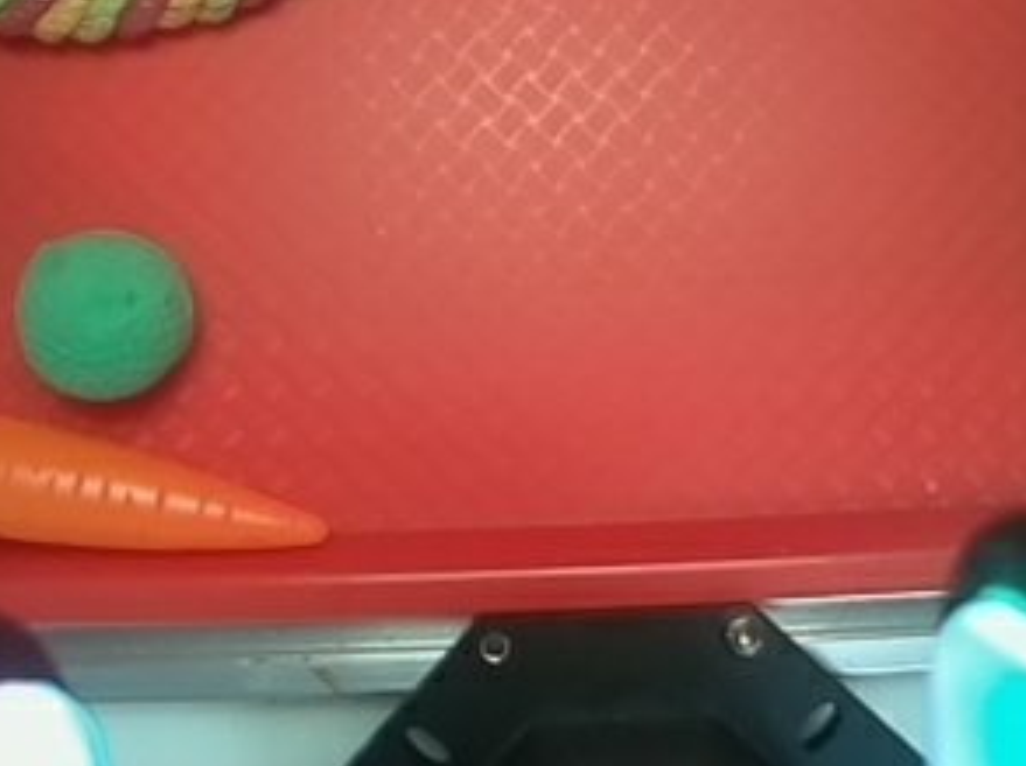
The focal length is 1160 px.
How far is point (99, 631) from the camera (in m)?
0.278
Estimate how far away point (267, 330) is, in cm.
28.5
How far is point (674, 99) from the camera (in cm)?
29.3
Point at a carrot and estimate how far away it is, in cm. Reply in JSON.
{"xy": [99, 484], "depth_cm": 25.9}
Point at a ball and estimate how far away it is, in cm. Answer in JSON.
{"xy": [103, 316], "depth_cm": 24.6}
